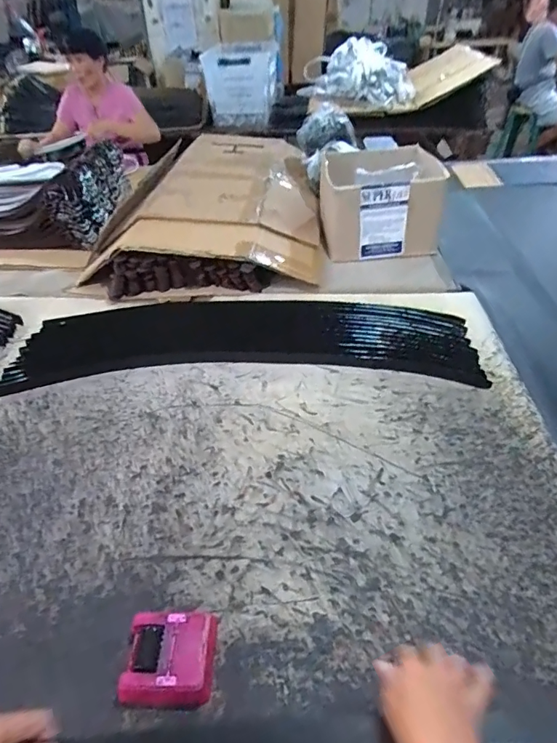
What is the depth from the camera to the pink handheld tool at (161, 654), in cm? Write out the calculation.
Opposite edges: (120, 674), (213, 674)
Real span across the line of sight ~ 12.2 cm
Span in pixels = 213 - 120 = 93 px
Focal length ~ 450 px
Distance = focal length * real span / span in pixels = 450 * 12.2 / 93 = 59.0 cm
